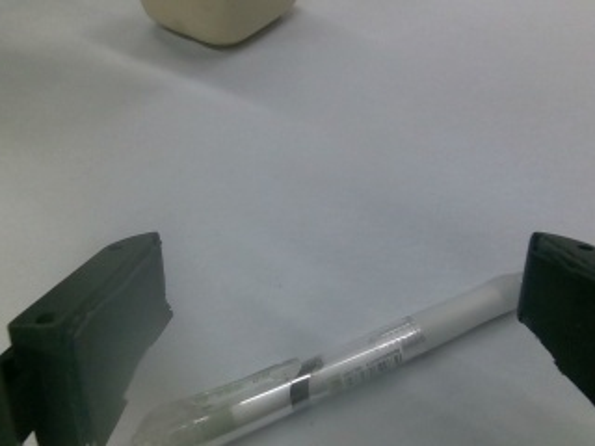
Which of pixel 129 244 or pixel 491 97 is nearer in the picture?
pixel 129 244

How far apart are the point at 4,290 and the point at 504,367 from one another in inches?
6.83

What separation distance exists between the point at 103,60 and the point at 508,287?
0.797ft

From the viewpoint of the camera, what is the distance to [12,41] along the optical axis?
0.254m

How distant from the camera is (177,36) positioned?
0.251 meters

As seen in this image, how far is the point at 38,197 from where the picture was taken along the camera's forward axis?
0.570ft

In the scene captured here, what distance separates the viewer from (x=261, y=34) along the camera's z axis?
25.0cm

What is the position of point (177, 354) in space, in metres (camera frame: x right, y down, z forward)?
(-0.039, 0.042, 0.130)

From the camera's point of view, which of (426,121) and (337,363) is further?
(426,121)

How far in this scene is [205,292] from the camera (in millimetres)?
144

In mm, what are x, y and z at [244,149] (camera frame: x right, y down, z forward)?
(-24, -34, 187)

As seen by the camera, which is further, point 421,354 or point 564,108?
point 564,108

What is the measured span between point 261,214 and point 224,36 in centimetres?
12.3

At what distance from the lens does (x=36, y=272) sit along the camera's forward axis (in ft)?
0.496

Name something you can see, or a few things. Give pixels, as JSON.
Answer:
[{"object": "clear-capped white pen", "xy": [328, 370]}]

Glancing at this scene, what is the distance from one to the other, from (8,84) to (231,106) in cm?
13.1

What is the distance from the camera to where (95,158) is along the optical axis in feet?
0.612

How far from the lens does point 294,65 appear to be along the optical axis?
0.227 m
